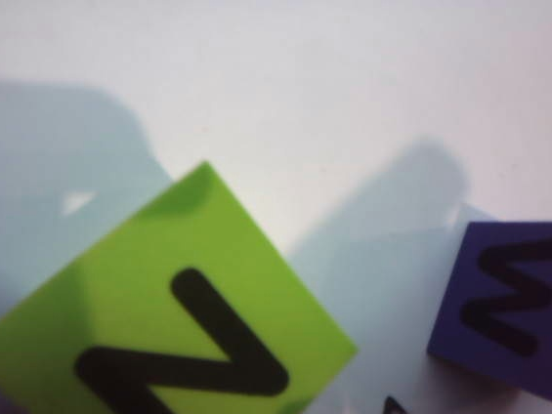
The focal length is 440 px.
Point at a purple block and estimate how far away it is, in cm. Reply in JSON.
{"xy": [509, 324], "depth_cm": 13.2}
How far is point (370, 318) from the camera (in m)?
0.151
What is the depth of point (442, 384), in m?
0.162
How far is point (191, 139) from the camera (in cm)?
12.9
